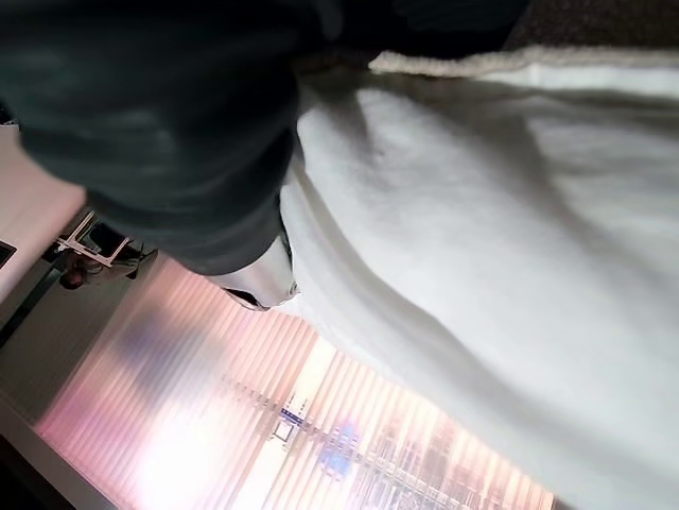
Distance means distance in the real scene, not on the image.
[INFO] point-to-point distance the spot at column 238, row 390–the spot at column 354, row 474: 0.6 metres
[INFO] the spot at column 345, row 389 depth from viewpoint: 1.5 metres
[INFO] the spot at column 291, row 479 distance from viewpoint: 1.4 metres
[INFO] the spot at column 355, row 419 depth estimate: 1.4 metres
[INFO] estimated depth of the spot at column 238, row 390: 1.5 metres
